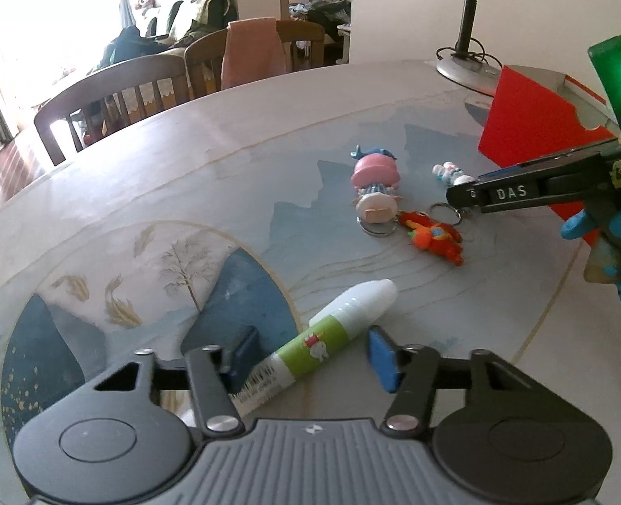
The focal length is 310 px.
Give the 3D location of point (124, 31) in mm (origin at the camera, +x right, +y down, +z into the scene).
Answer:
(-1211, -1444, 1320)

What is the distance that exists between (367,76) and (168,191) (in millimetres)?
360

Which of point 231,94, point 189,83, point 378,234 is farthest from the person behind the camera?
point 189,83

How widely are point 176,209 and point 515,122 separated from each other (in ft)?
1.058

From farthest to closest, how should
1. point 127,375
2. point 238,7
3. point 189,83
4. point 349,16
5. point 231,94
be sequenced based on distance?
point 349,16 → point 238,7 → point 189,83 → point 231,94 → point 127,375

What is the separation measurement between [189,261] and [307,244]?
0.081 m

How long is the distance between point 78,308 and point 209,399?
0.174 metres

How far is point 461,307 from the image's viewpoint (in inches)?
6.78

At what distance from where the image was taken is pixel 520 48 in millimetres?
479

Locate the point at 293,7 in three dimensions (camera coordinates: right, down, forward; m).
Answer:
(-0.203, -2.782, 2.649)

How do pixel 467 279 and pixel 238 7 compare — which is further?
pixel 238 7

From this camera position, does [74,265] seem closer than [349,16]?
Yes

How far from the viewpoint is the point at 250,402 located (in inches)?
5.24

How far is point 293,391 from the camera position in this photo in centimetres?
14.4

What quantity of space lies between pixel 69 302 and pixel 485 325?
287 mm

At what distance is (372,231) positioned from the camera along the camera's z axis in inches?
8.30

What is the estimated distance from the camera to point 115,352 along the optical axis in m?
0.152

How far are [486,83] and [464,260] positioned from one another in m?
0.428

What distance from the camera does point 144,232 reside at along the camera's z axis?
21.5cm

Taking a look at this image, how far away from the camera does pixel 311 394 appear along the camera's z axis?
14.2 cm

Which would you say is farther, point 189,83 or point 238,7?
point 238,7

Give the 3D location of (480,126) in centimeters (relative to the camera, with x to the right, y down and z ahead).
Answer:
(22.4, -16.8, 33.6)

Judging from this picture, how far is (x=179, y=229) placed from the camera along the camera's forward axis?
0.215 m
